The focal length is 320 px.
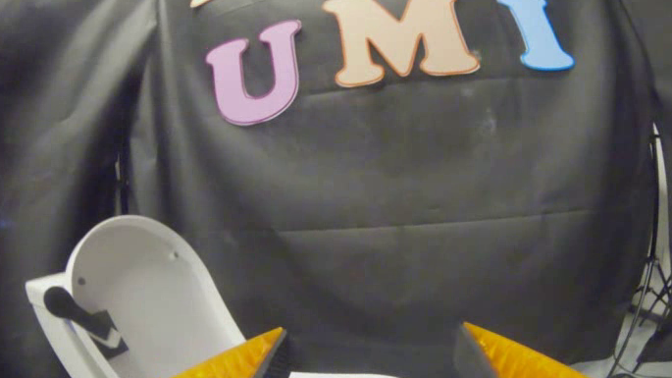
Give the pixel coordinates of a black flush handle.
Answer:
(76, 311)

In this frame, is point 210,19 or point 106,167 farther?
point 210,19

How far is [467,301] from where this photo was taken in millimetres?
635

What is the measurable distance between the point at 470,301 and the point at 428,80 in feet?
1.911

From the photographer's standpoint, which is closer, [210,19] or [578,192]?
[578,192]

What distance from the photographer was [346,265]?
0.706 metres

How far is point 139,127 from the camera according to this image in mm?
784

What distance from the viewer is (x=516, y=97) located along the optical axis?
0.619 meters

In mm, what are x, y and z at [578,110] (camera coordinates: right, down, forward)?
(557, -228, 577)

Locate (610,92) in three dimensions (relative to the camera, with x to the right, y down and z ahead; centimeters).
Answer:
(66.6, -29.8, 54.6)

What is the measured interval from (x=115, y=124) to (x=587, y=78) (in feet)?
4.034

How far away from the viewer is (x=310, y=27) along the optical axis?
0.719m

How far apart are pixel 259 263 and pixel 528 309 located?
0.668 metres

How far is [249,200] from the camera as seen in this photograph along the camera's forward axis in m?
0.770

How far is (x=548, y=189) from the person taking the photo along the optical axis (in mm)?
596

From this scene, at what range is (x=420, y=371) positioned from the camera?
0.657m

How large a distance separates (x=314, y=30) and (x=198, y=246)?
2.322 feet

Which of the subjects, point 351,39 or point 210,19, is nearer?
point 351,39
